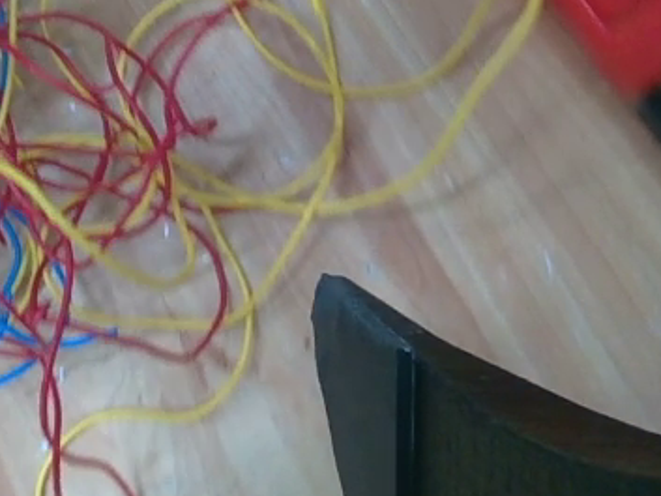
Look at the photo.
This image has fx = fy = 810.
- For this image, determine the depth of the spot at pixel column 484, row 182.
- approximately 23.2cm
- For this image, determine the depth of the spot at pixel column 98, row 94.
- approximately 23.7cm
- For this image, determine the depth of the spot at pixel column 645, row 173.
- approximately 23.0cm
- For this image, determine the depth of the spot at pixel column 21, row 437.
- approximately 23.5cm
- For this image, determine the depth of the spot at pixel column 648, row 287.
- approximately 22.9cm
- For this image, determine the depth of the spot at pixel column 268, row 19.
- approximately 23.5cm
